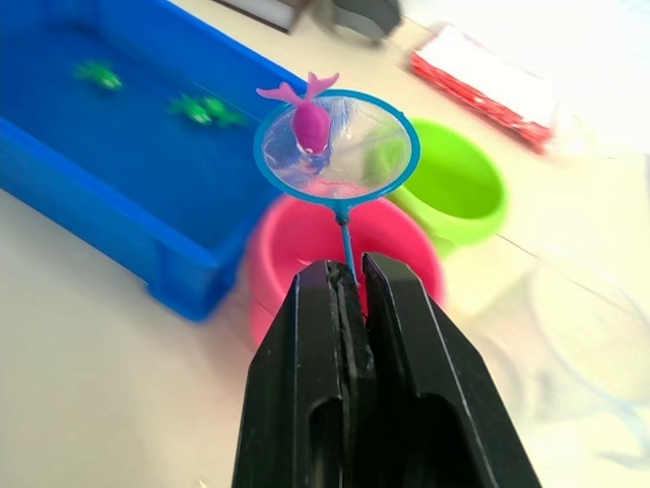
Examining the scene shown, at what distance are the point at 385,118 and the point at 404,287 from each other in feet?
0.418

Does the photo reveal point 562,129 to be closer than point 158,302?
No

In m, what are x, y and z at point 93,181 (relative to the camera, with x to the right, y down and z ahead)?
(-0.129, -0.033, 0.220)

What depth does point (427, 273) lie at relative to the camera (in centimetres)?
23.9

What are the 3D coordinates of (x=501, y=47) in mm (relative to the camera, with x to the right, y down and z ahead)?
(279, -306, 624)

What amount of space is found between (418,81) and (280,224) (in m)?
0.387

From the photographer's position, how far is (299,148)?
176 millimetres

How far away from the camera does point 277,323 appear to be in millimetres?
67

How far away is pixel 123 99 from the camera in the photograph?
1.101 ft

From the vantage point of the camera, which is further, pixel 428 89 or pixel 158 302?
pixel 428 89

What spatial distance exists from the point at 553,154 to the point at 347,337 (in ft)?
1.870

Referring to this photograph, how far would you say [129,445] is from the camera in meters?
0.219

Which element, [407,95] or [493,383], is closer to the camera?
[493,383]

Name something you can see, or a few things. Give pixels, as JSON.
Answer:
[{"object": "net", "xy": [336, 142]}]

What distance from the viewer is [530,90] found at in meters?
0.591

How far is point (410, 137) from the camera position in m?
0.176

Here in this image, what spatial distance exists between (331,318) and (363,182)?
115 mm

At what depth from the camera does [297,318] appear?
2.56 inches
